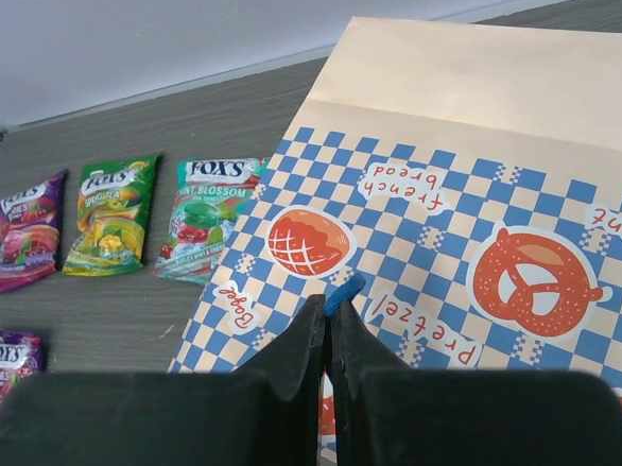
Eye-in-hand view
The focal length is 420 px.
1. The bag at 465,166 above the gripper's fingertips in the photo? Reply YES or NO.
YES
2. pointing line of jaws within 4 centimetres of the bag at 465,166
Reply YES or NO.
NO
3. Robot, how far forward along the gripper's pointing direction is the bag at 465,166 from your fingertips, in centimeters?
10 centimetres
